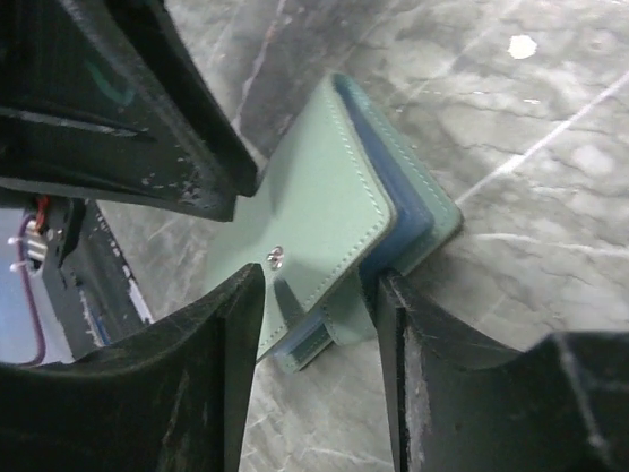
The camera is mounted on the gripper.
### What depth does the camera see pixel [497, 355] at in millimeters? Use a full sentence.
The range from the camera to pixel [497, 355] is 70 mm.

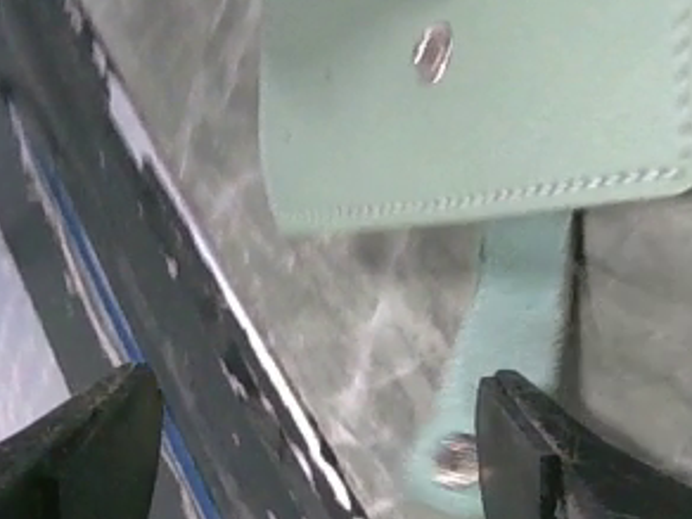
### What depth does the camera see pixel [107, 247] at in millimeters? Use a full sentence.
The range from the camera to pixel [107, 247] is 302 mm.

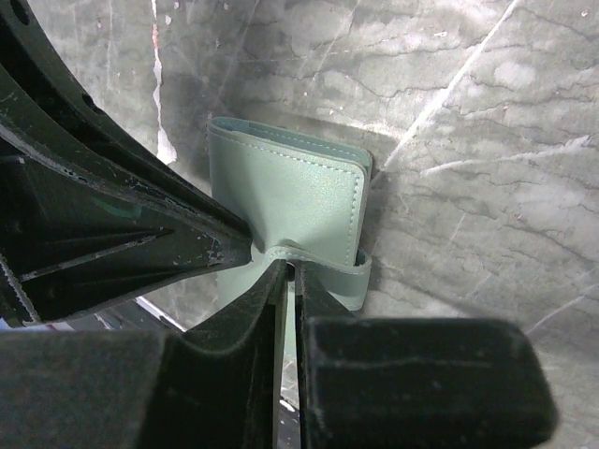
### What depth does the camera see pixel [21, 325] at in millimeters? Use a full sentence.
The range from the camera to pixel [21, 325] is 125 mm.

